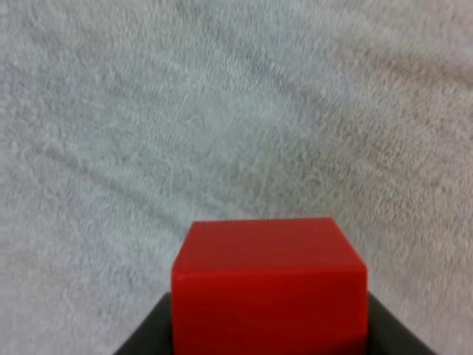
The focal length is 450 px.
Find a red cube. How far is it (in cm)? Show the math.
Pixel: (270, 284)
Endpoints: (171, 286), (366, 286)
Size in pixels = 366 - 171 = 195 px
Real size ~ 3.8 cm
Distance from the camera = focal length * real size / size in pixels = 450 * 3.8 / 195 = 8.8 cm
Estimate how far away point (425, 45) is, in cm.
25.7
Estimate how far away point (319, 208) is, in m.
0.274
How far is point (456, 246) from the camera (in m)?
0.280
